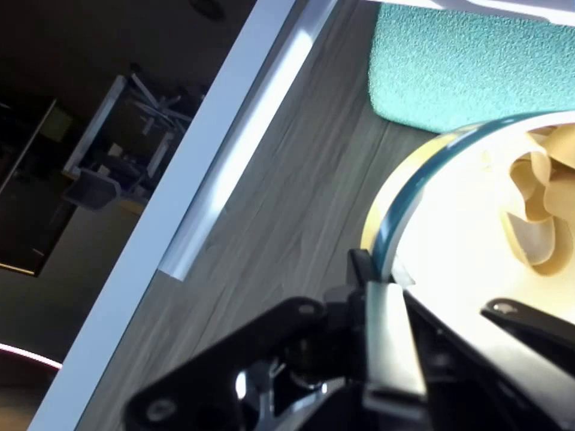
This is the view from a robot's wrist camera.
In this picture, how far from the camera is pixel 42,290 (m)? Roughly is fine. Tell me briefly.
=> The camera sees pixel 42,290 at a depth of 3.19 metres.
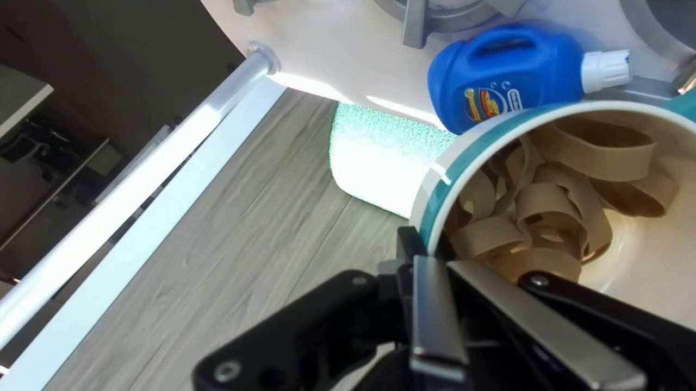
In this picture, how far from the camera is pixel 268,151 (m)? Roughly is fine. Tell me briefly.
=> The camera sees pixel 268,151 at a depth of 0.97 metres.
